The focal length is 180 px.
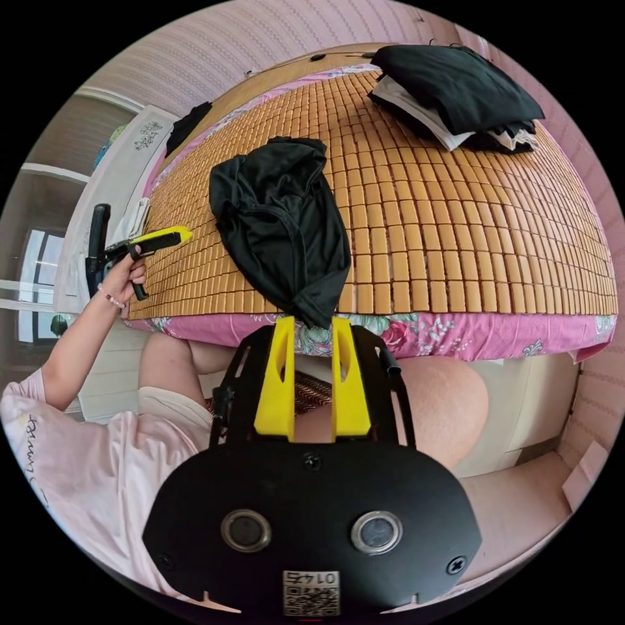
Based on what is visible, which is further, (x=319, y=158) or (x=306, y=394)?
(x=306, y=394)

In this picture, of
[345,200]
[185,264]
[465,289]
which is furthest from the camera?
[185,264]

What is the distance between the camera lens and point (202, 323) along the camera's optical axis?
0.316 m

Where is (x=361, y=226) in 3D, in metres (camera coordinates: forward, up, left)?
(0.203, 0.113, -0.060)

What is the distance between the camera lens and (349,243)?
0.208 m

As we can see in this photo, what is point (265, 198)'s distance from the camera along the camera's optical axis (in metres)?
0.232

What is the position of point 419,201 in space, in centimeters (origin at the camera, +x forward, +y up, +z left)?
(17.5, 14.4, -13.2)

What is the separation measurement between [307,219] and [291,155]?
11.8 cm

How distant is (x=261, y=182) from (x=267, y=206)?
62 mm

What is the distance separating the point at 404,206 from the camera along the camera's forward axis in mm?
182

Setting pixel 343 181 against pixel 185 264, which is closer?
pixel 343 181

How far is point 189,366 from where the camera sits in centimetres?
40.0

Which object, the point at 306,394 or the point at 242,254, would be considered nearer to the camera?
the point at 242,254

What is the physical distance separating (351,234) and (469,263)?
5.70 inches

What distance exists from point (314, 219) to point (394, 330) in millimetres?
174

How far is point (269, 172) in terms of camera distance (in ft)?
0.743

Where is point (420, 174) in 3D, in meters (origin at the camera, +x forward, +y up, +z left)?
(0.173, 0.194, -0.146)

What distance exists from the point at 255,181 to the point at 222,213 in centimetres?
7.9

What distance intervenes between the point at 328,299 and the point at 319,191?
158mm

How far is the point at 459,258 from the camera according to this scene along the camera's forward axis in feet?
0.521

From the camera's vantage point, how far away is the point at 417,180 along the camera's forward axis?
175mm

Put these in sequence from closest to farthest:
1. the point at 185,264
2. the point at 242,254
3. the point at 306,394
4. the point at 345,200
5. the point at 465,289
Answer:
the point at 465,289 → the point at 345,200 → the point at 242,254 → the point at 185,264 → the point at 306,394

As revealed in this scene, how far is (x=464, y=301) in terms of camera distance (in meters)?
0.155
